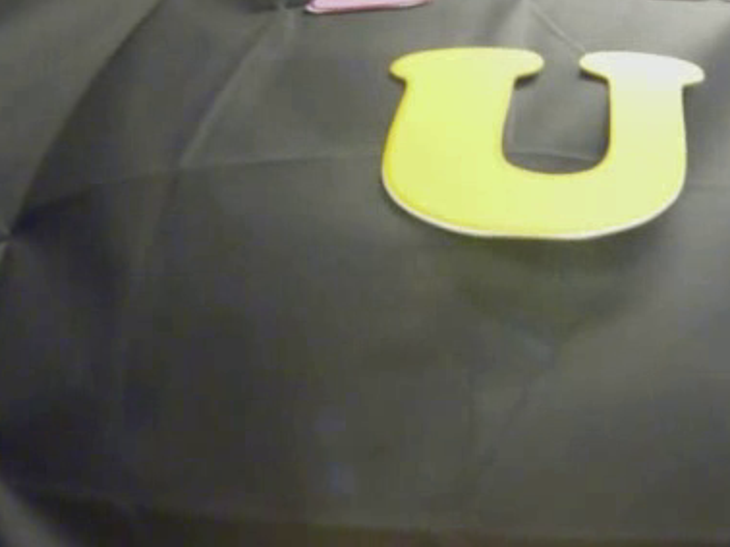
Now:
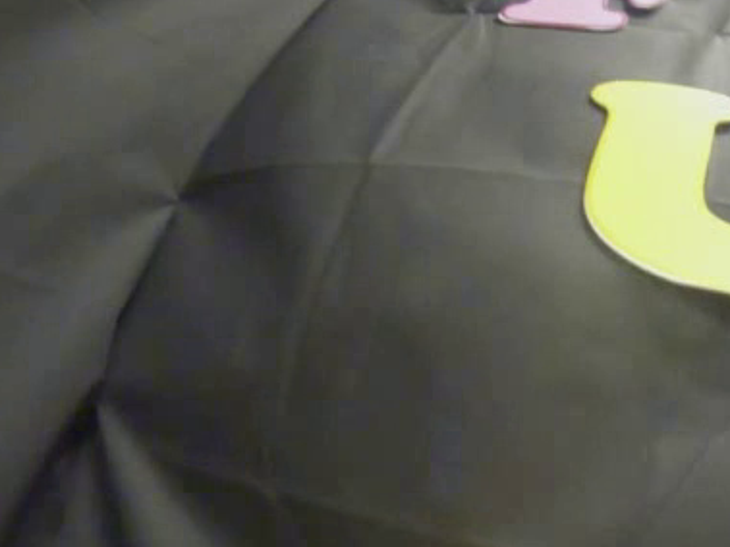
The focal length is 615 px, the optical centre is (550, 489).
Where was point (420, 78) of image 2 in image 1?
[228, 78]
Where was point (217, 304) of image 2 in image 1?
[52, 330]
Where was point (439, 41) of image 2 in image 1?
[249, 40]
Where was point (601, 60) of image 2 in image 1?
[406, 35]
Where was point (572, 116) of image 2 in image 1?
[374, 92]
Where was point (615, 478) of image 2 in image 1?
[442, 438]
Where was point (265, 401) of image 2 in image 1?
[106, 415]
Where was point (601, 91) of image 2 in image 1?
[401, 64]
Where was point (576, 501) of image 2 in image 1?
[408, 467]
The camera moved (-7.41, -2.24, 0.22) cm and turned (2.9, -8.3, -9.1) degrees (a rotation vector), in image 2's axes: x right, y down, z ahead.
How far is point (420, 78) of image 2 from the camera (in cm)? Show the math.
Match in image 1: (228, 78)
Lens distortion: too large to triangulate
Depth ~ 65.9 cm
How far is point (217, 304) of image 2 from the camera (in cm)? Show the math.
Match in image 1: (52, 330)
Lens distortion: too large to triangulate
Depth ~ 59.0 cm
